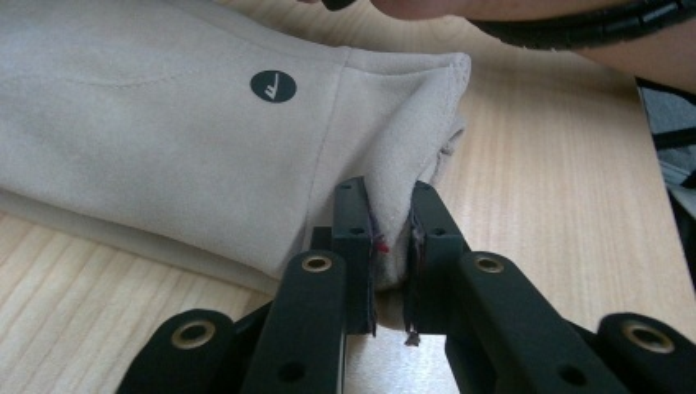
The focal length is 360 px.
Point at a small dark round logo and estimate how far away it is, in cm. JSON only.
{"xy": [274, 86], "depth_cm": 15.7}
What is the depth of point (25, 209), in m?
0.096
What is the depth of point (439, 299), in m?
0.080
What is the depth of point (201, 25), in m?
0.168
